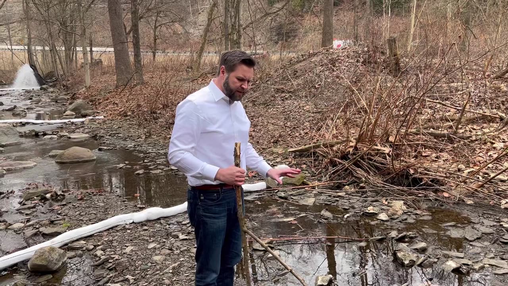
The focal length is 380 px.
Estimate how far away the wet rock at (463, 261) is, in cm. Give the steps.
Endpoints: (452, 260), (472, 262)
True size ≈ 20.6 cm
Size in pixels = √((472 - 452)² + (262 - 260)²) = 20 px
Distance from the camera = focal length × true size / size in pixels = 380 × 20.6 / 20 = 391.4 cm
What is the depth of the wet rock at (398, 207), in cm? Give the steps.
Endpoints: (389, 209), (406, 208)
True size ≈ 23.2 cm
Size in pixels = √((406 - 389)² + (209 - 208)²) = 17 px
Distance from the camera = focal length × true size / size in pixels = 380 × 23.2 / 17 = 518.6 cm
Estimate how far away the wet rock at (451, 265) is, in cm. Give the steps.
Endpoints: (444, 270), (458, 263)
True size ≈ 14.9 cm
Size in pixels = √((458 - 444)² + (270 - 263)²) = 16 px
Distance from the camera = focal length × true size / size in pixels = 380 × 14.9 / 16 = 353.9 cm
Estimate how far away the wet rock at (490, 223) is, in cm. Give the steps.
Endpoints: (481, 220), (499, 225)
True size ≈ 22.7 cm
Size in pixels = √((499 - 481)² + (225 - 220)²) = 19 px
Distance from the camera = focal length × true size / size in pixels = 380 × 22.7 / 19 = 454.0 cm
